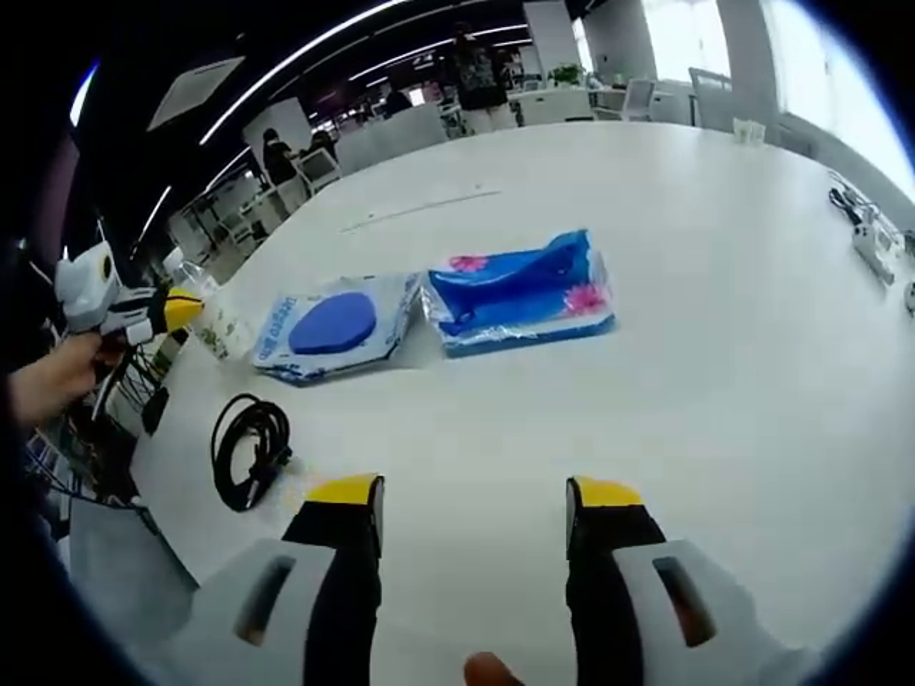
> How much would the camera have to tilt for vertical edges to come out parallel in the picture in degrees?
45°.
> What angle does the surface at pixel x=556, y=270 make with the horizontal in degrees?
76°.
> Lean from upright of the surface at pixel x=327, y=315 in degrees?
88°.
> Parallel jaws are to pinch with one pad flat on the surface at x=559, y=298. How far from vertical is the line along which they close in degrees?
8°.
